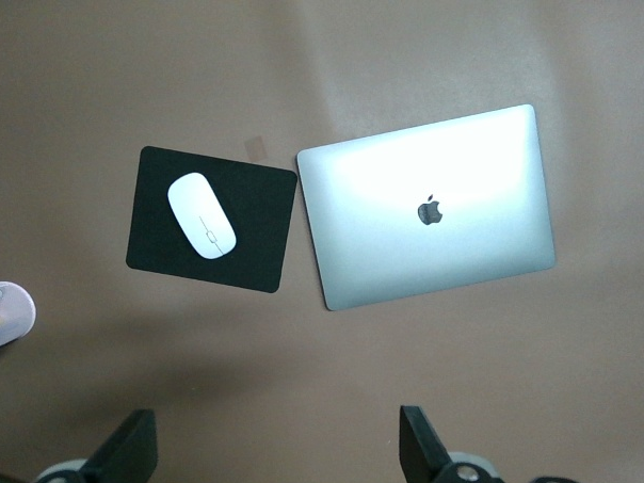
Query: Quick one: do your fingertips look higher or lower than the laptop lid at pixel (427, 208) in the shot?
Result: lower
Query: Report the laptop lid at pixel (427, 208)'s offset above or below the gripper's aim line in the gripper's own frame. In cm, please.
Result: 9.6 cm up
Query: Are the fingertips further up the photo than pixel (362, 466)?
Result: yes
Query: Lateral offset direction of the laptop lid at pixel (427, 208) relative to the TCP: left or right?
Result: right
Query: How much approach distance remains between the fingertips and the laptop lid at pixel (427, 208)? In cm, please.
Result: 37.2 cm
